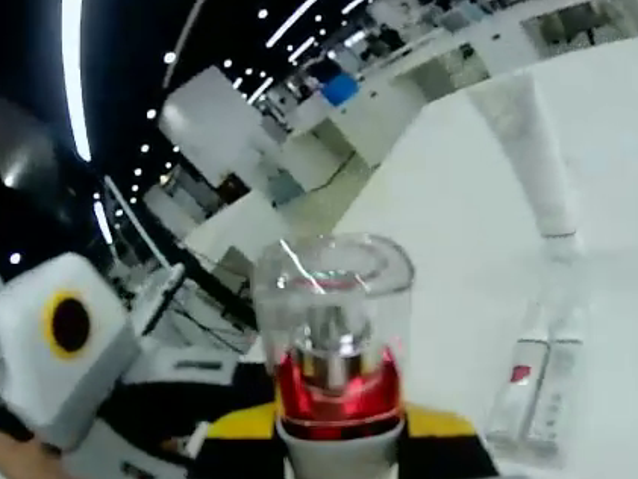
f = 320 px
Q: From where this photo was taken, how far away is the point at (291, 406)? [cm] A rough figure will do.
A: 8
Q: Measure the straight-line distance from the point at (396, 455) to the point at (176, 379). [cm] A rough figure will do.
A: 11
Q: How far away does the point at (299, 466) sit from the point where this was shot? [cm] A rough figure will do.
A: 8
